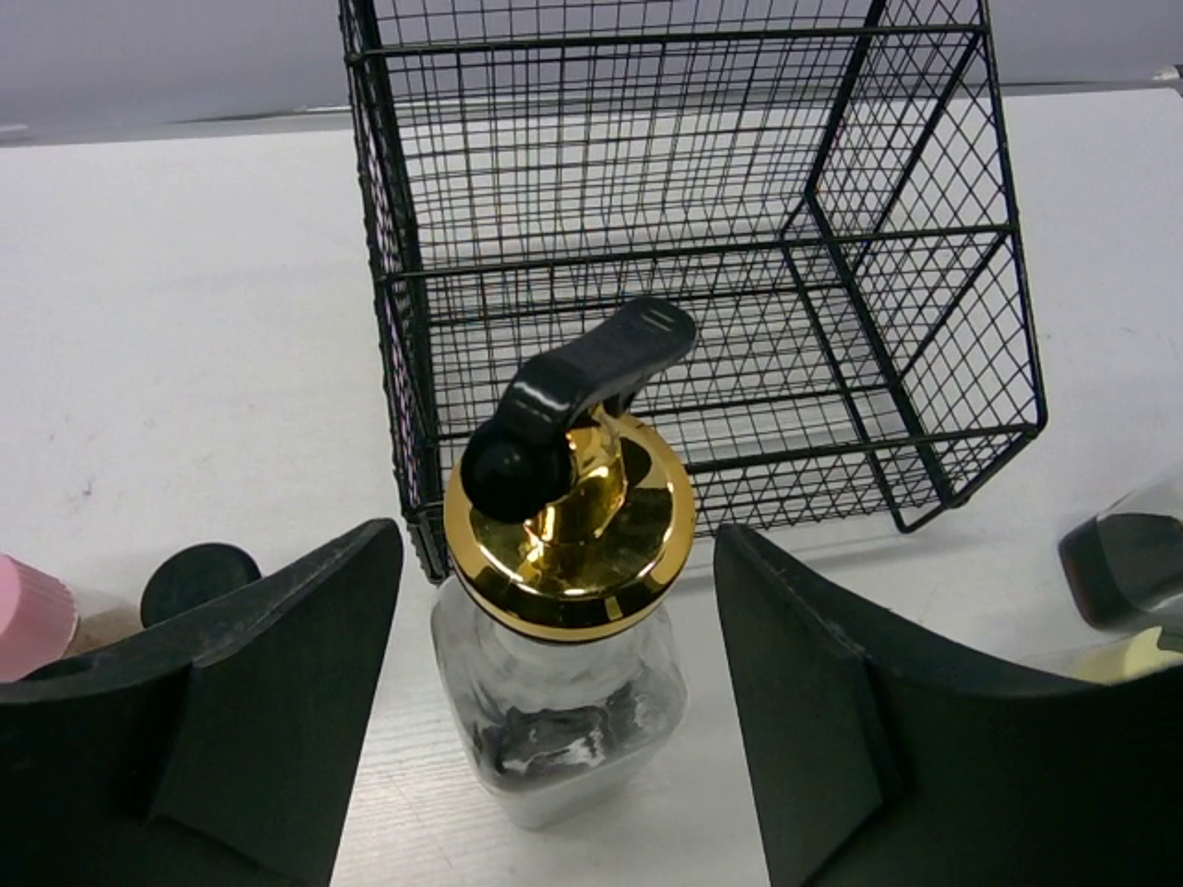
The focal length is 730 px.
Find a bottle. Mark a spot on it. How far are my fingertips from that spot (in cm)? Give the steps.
Where the fingertips would meet: at (557, 537), depth ≈ 14.9 cm
Bottle: at (524, 682), depth ≈ 13.9 cm
Forward = object depth − fingertip depth = 13.9 − 14.9 = -1.0 cm
Right of the fingertips ≈ -0.6 cm
Down from the fingertips ≈ 2.7 cm
Total distance = √(forward² + right² + down²) = √((-1.0)² + (-0.6)² + 2.7²) = 2.9 cm
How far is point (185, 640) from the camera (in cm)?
8.5
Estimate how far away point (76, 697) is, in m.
0.057
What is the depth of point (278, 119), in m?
0.533
